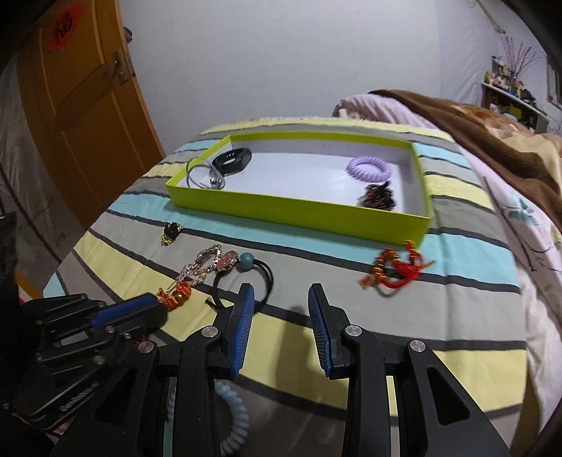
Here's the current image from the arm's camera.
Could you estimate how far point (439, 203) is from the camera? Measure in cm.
17.8 cm
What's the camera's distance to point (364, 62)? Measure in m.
0.963 m
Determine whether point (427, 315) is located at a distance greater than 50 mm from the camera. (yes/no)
yes
